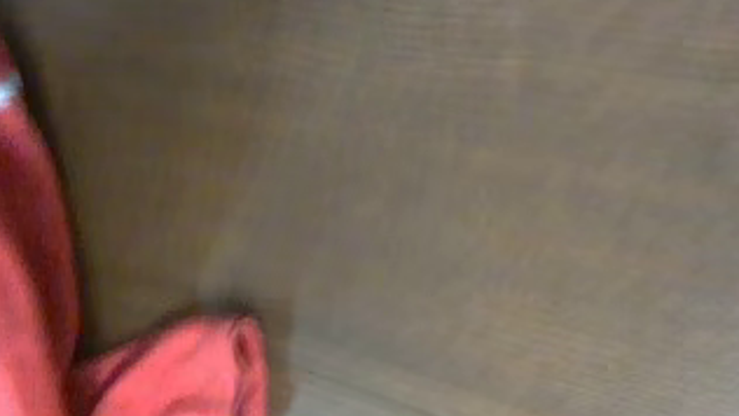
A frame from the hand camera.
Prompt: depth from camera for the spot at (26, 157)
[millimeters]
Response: Approx. 423 mm

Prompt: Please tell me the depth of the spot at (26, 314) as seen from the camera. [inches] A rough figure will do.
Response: Approx. 16 in

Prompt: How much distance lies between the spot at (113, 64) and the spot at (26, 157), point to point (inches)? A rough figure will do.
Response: Approx. 3 in

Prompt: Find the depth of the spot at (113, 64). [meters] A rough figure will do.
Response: Approx. 0.44 m

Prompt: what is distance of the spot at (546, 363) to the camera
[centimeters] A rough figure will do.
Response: Approx. 33 cm

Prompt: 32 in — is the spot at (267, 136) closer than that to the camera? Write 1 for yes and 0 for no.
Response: 1

